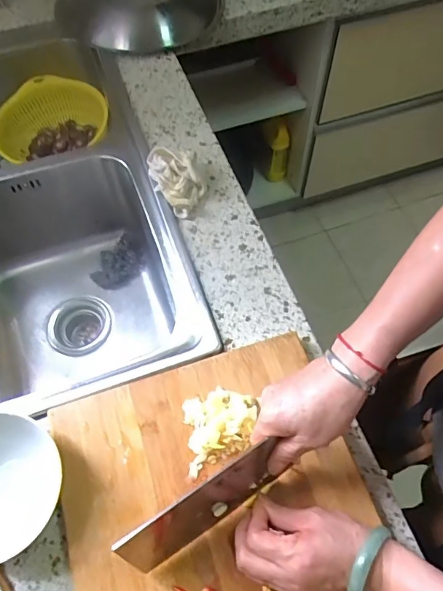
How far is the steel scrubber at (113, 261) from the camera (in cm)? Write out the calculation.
Edge pixels: (93, 281), (140, 242)
Real size ≈ 11.5 cm
Size in pixels = √((140 - 93)² + (281 - 242)²) = 61 px
Focal length ≈ 450 px
Distance from the camera = focal length · real size / size in pixels = 450 · 11.5 / 61 = 84.8 cm
